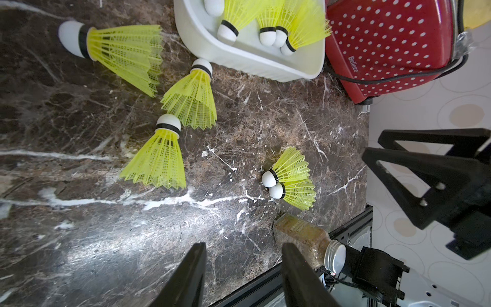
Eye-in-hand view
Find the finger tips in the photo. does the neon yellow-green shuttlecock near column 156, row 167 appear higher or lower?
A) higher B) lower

A) higher

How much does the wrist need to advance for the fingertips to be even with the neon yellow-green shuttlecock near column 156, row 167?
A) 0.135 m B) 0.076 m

B) 0.076 m

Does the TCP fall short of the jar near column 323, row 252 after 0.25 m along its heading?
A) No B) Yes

A) No

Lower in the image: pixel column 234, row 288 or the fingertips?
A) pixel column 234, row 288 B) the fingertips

A) pixel column 234, row 288

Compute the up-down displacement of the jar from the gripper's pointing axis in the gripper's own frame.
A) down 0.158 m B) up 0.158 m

A) down 0.158 m

